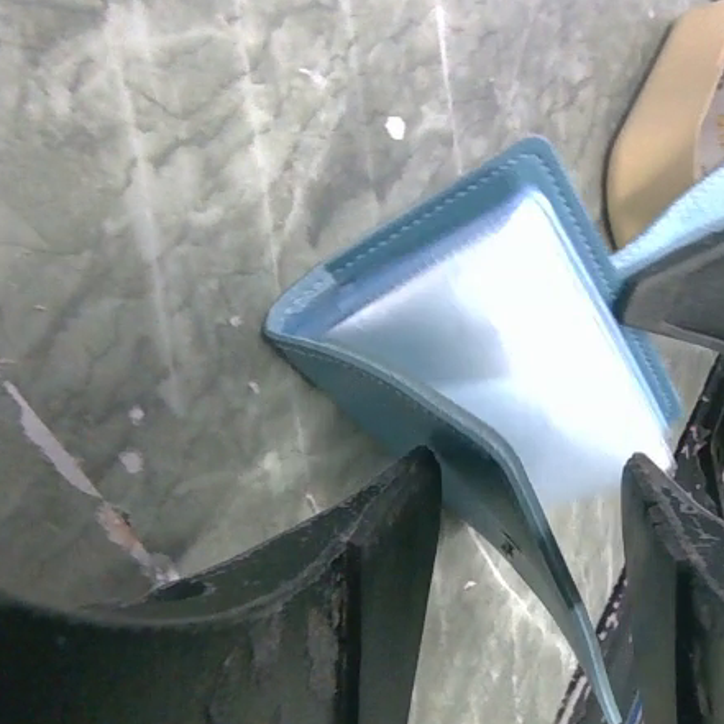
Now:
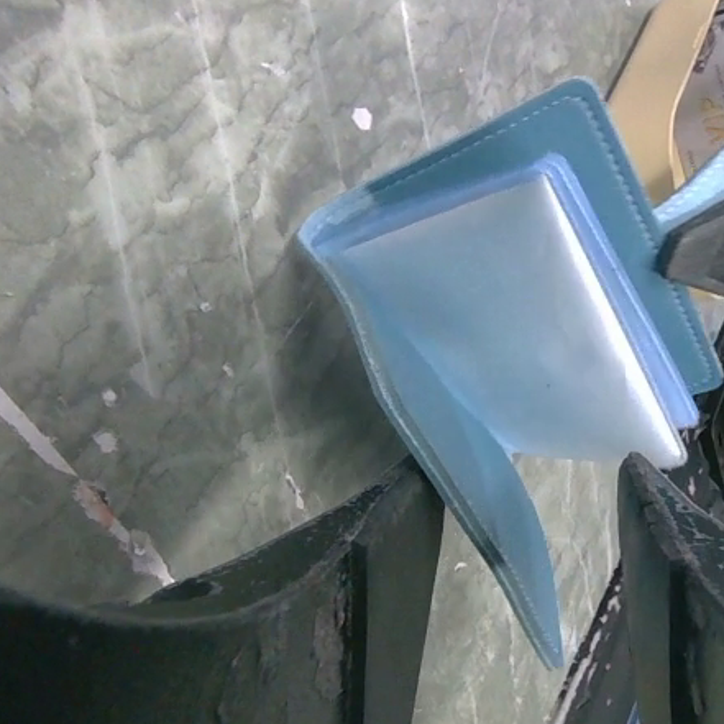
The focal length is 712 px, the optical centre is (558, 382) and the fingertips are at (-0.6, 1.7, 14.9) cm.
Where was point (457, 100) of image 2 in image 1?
[486, 111]
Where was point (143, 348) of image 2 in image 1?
[172, 364]
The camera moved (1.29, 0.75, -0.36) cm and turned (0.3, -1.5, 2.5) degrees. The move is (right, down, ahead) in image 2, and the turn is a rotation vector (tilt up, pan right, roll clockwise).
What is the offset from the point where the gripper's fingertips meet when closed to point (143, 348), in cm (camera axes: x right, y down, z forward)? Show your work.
Match in image 1: (172, 364)
Lens distortion: small
With the camera's turn undone = (172, 364) rotated by (-0.3, 1.5, -2.5) degrees = (195, 384)
Disparity in x = 195 - 143 = 52 px
Pixels from centre = 195 - 558 = -363 px
Depth = (focal length × move right - pixels from centre × move ahead) / disparity = (712 × 1.29 - (-363) × (-0.36)) / 52 = (918.48 - 130.68) / 52 = 787.8 / 52 = 15.1 cm
Right of the camera = (x - centre x) × depth / focal length = (143 - 558) × 15.1 / 712 = -8.8 cm
Down from the camera = (y - centre y) × depth / focal length = (348 - 382) × 15.1 / 712 = -0.7 cm
From the fingertips = (right, down, depth) - fingertips = (-8.8, -0.7, 15.1) - (-0.6, 1.7, 14.9) = (-8.2, -2.4, 0.2) cm
Would closing now pinch that exact spot? no
